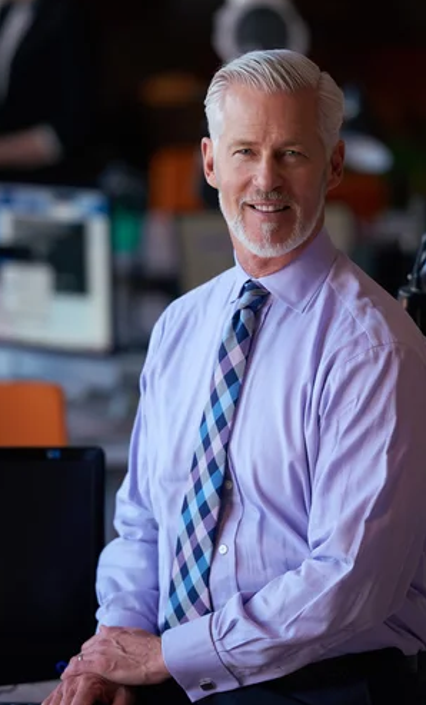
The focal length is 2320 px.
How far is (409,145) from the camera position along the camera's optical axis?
375 inches

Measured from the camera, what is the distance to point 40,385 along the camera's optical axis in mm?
4271

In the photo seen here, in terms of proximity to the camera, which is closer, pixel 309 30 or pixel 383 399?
pixel 383 399

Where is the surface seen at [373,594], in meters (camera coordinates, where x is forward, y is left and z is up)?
(2.69, -0.19, -0.28)

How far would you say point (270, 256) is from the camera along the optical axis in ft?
9.68

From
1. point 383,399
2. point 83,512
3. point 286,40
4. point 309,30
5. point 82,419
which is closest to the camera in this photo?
point 383,399

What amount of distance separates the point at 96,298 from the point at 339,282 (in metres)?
2.92

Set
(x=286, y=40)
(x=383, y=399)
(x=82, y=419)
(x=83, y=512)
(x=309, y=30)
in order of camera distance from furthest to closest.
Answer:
(x=309, y=30), (x=286, y=40), (x=82, y=419), (x=83, y=512), (x=383, y=399)

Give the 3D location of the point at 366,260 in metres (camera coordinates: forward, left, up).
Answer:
(6.86, -0.46, 0.27)

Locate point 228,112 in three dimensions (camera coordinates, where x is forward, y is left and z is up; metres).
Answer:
(2.86, -0.02, 0.30)

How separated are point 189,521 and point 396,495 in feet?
1.14

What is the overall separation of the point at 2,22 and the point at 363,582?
18.3ft

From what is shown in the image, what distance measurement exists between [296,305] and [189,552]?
341 mm

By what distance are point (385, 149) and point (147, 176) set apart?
411 cm

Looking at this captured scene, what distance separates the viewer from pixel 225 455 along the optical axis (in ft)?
9.50

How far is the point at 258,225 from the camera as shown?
2895mm

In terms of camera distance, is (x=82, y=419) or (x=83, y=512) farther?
(x=82, y=419)

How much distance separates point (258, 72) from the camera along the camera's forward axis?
282cm

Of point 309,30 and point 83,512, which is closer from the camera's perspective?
point 83,512

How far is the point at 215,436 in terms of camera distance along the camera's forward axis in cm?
291

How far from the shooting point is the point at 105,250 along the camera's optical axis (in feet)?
18.9

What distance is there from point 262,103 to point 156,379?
0.52 meters

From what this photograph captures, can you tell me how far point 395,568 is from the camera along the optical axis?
271 centimetres
